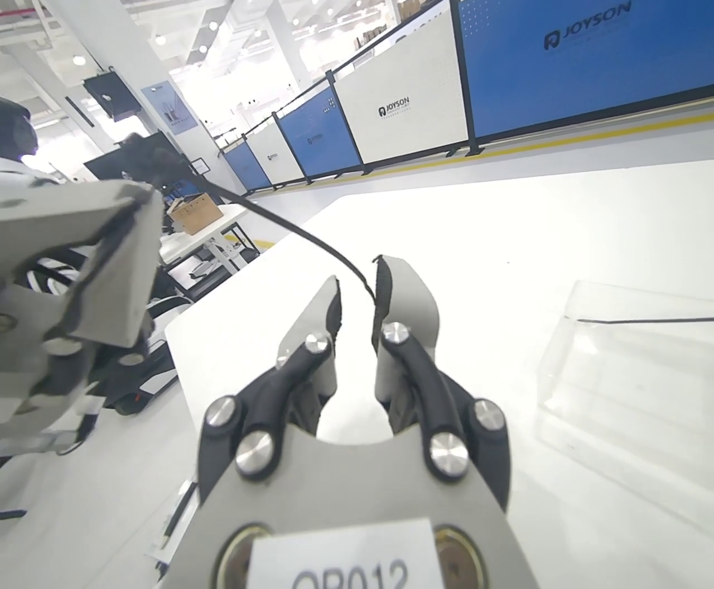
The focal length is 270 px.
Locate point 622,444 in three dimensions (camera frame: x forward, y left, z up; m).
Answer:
(0.149, -0.154, -0.097)

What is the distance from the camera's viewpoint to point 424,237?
40.5 centimetres

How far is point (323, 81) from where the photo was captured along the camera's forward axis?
2695 millimetres

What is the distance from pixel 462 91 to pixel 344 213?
207.4 cm

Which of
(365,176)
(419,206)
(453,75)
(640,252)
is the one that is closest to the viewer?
(640,252)

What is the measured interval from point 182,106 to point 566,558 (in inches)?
201.96

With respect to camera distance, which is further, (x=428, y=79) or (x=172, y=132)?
(x=172, y=132)

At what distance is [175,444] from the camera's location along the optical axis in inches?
48.48

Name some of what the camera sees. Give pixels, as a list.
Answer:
- clear plastic tray (613,379)
- thin black zip tie (290,226)

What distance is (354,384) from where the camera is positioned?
250 millimetres

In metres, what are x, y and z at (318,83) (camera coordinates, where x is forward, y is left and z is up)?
(2.741, 0.475, 2.182)

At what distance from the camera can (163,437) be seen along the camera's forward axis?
4.267ft

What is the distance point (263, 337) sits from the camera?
0.37 m

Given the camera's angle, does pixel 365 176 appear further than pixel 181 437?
Yes

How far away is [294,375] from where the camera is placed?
73 millimetres

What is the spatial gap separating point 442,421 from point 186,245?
5.399 ft

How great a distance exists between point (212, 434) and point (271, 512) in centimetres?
2.4

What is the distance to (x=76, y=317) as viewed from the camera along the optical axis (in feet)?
0.22
